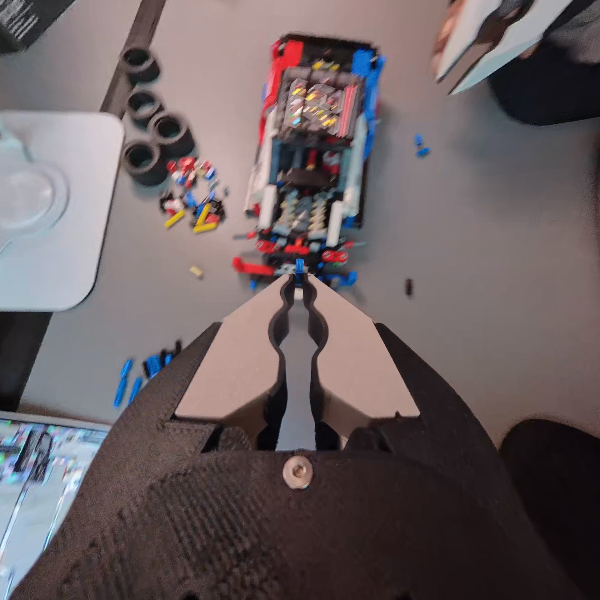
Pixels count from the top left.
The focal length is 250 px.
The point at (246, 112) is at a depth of 301 millimetres.
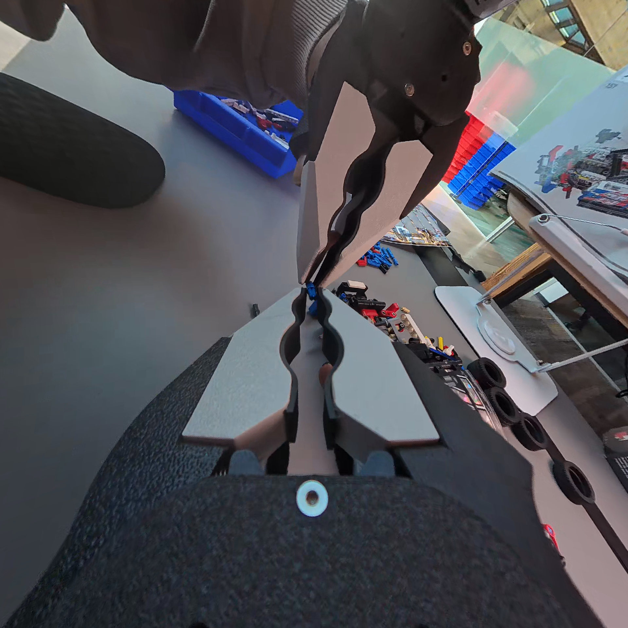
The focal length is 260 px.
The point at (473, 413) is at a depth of 70 millimetres.
